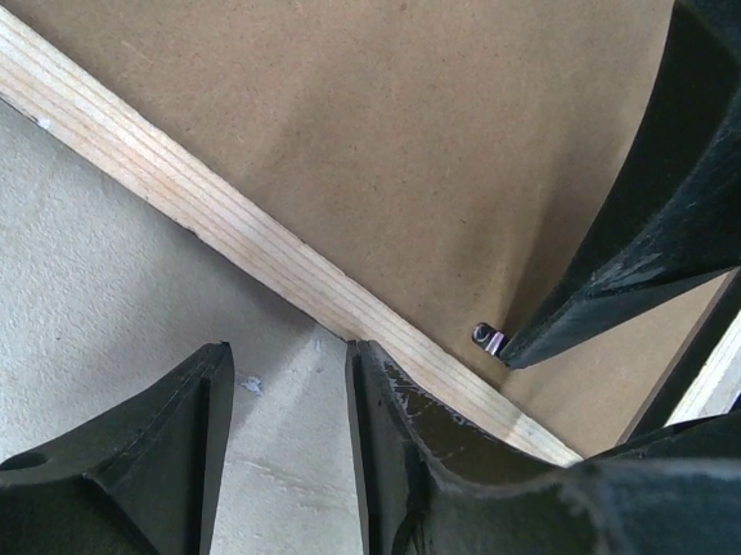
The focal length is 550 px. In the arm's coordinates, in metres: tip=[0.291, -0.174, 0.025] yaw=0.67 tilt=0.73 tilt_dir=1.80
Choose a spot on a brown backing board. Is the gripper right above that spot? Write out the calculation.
Brown backing board: at (405, 88)
Going straight down, the gripper lands at: (276, 338)
Error right in the image ≈ 0.033 m
Error up in the image ≈ 0.071 m
Image right, in the arm's axes = (cos(yaw), sin(yaw)) = (cos(0.67), sin(0.67)) = (0.784, 0.621)
Image up, in the arm's axes = (-sin(yaw), cos(yaw)) = (-0.621, 0.784)
Move = error right × image right + error up × image up = 0.033 × (0.784, 0.621) + 0.071 × (-0.621, 0.784) = (-0.018, 0.076) m
Goal = tip + move = (0.291, -0.174) + (-0.018, 0.076) = (0.273, -0.098) m
Distance to move = √((-0.018)² + 0.076²) = 0.078 m
Lined up (within 0.02 m)? 0.078 ≥ 0.02, so no
